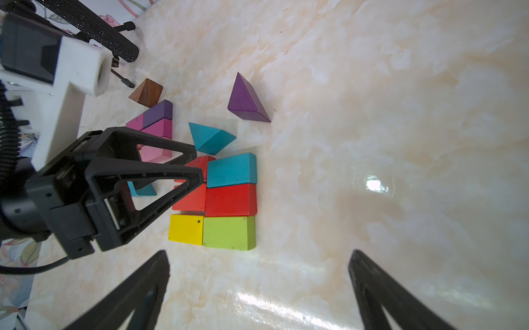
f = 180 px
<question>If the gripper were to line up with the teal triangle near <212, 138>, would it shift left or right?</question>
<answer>I'd say left.</answer>
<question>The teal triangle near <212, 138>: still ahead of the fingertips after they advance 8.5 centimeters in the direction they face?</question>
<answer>Yes.</answer>
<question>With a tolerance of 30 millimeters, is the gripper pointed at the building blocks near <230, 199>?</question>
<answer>No.</answer>
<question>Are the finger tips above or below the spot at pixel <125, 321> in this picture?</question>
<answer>In the picture, the finger tips are above the spot at pixel <125, 321>.</answer>
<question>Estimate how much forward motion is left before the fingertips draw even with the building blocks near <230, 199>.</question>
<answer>4 inches along the approach axis.</answer>
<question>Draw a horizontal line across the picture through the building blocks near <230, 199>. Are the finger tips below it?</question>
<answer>Yes.</answer>
